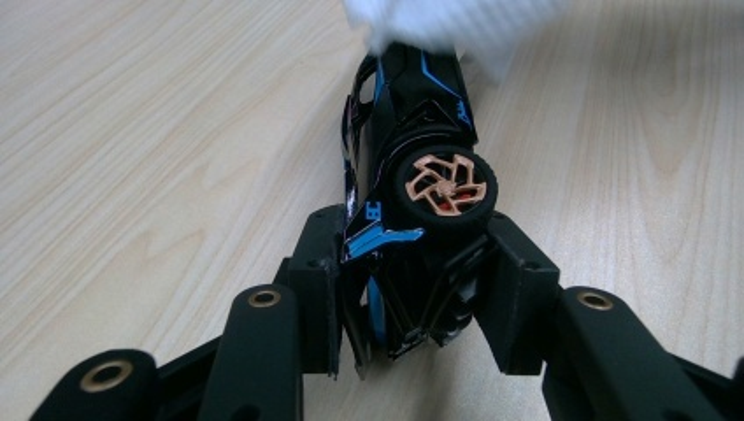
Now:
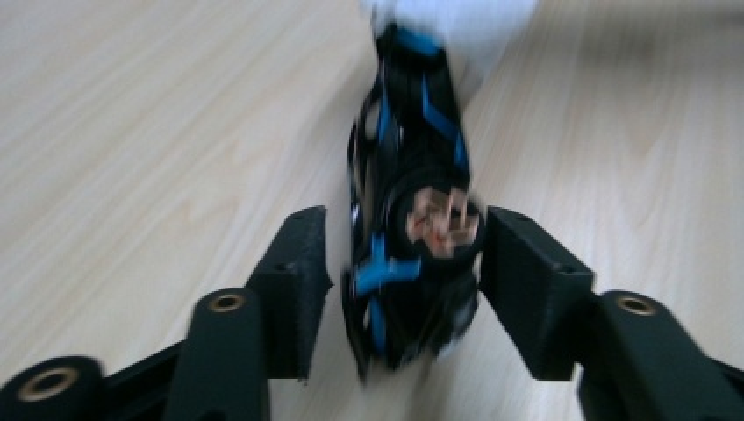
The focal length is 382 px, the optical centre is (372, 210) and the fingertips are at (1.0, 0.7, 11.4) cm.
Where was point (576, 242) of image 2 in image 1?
[594, 280]
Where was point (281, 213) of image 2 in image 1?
[253, 242]
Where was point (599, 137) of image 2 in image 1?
[617, 157]
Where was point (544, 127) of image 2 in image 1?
[554, 144]
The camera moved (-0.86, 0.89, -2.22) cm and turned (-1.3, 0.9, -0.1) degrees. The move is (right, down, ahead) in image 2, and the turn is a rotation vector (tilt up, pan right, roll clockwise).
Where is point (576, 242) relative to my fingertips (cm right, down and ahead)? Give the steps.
Same point in image 1: (594, 280)
Lens distortion: small
With the camera's turn undone = (594, 280) rotated by (1.3, -0.9, 0.1) degrees = (585, 271)
Shift in y = 271 - 242 = 29 px
Pixels from centre = 271 - 210 = 61 px
Depth = (focal length * move down - pixels from centre * move ahead) / shift = (382 * 0.89 - 61 * (-2.22)) / 29 = (339.98 - (-135.42)) / 29 = 475.4 / 29 = 16.4 cm
Right of the camera = (x - centre x) * depth / focal length = (576 - 372) * 16.4 / 382 = 8.8 cm
Down from the camera = (y - centre y) * depth / focal length = (242 - 210) * 16.4 / 382 = 1.4 cm
Offset = (right, down, depth) - fingertips = (8.8, 1.4, 16.4) - (1.0, 0.7, 11.4) = (7.8, 0.7, 5.0) cm
Between the fingers? no
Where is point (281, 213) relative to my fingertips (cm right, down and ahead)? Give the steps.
Same point in image 1: (253, 242)
Lens distortion: small
With the camera's turn undone = (253, 242) rotated by (1.3, -0.9, 0.1) degrees = (247, 233)
Shift in x = 247 - 281 = -34 px
Pixels from centre = 247 - 372 = -125 px
Depth = (focal length * move right - pixels from centre * move ahead) / shift = (382 * (-0.86) - (-125) * (-2.22)) / (-34) = (-328.52 - 277.5) / (-34) = -606.02 / (-34) = 17.8 cm
Right of the camera = (x - centre x) * depth / focal length = (281 - 372) * 17.8 / 382 = -4.2 cm
Down from the camera = (y - centre y) * depth / focal length = (213 - 210) * 17.8 / 382 = 0.1 cm
Offset = (right, down, depth) - fingertips = (-4.2, 0.1, 17.8) - (1.0, 0.7, 11.4) = (-5.2, -0.6, 6.4) cm
Between the fingers? no
